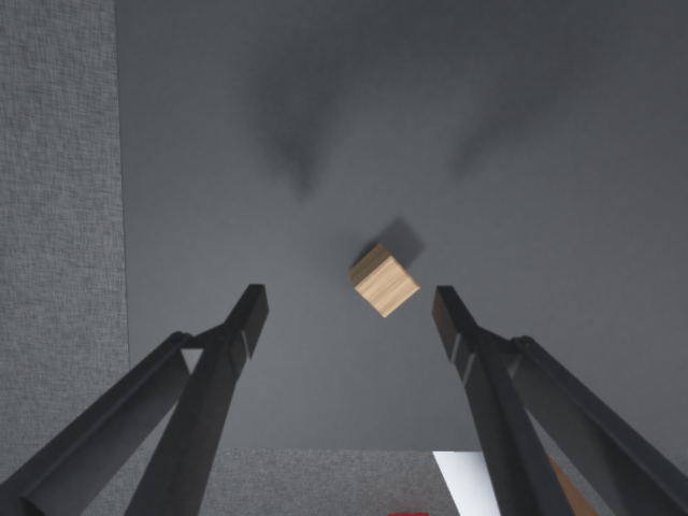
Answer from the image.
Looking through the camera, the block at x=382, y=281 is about 18.9 cm away.
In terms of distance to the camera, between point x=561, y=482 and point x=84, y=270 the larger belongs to point x=561, y=482.
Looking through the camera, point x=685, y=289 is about 26.9 cm away.
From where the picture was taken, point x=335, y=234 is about 20.8 cm away.
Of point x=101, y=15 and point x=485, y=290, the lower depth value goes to point x=485, y=290.
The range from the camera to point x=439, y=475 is 128.4 cm.
